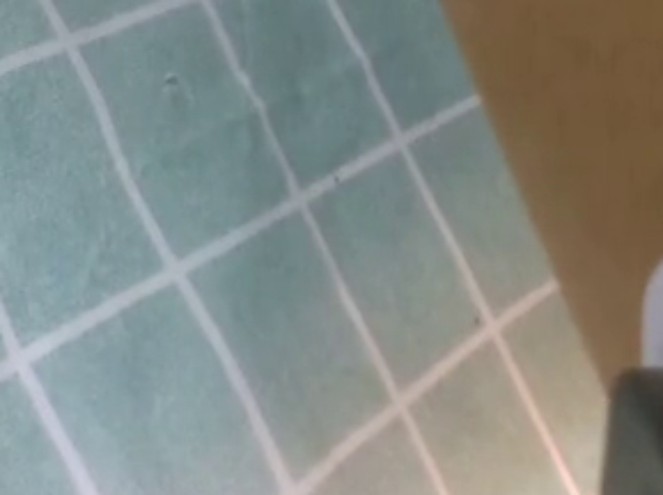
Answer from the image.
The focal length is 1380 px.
Point x=287, y=156 lies at roughly 274 mm from the camera.
From the camera's viewpoint, the farther of point x=33, y=134 and point x=287, y=88 is point x=287, y=88.
Relative to the camera, point x=487, y=393 sits at a depth of 293 mm.
The distance from the camera to point x=437, y=40 is 316 mm.
From the viewpoint of this photo, point x=51, y=182 is 230 mm away.
Along the camera's viewing axis, point x=207, y=347 is 241 mm out.
From point x=207, y=347 to point x=487, y=393 it is 76 mm.
